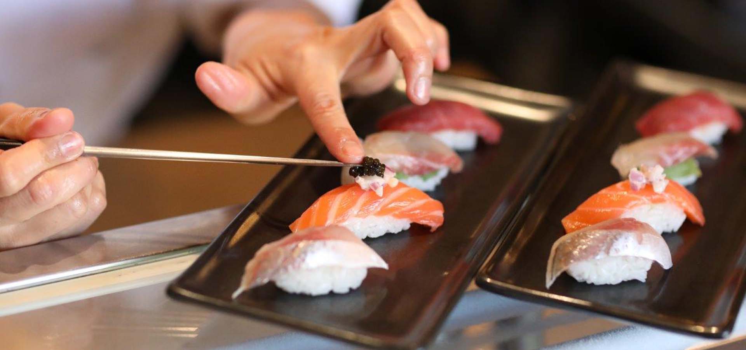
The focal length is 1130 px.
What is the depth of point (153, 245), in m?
0.534
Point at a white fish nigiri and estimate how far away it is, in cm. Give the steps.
Location: (312, 262)
Opposite edges: (244, 271), (377, 254)
Apparent size = √((377 − 244)² + (271 − 254)²) = 134 px
True size ≈ 5.9 cm
Depth = focal length × true size ÷ apparent size = 1130 × 5.9 ÷ 134 = 49.8 cm
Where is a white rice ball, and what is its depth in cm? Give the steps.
Location: (321, 280)
Opposite edges: (274, 282), (365, 277)
Apparent size = √((365 − 274)² + (282 − 277)²) = 91 px
True size ≈ 4.0 cm
Depth = focal length × true size ÷ apparent size = 1130 × 4.0 ÷ 91 = 49.7 cm
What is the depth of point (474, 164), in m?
0.638
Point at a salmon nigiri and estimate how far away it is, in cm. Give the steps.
Location: (372, 210)
Opposite edges: (290, 224), (442, 208)
Apparent size = √((442 − 290)² + (224 − 208)²) = 153 px
True size ≈ 7.5 cm
Depth = focal length × true size ÷ apparent size = 1130 × 7.5 ÷ 153 = 55.4 cm
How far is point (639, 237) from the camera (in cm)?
52.5
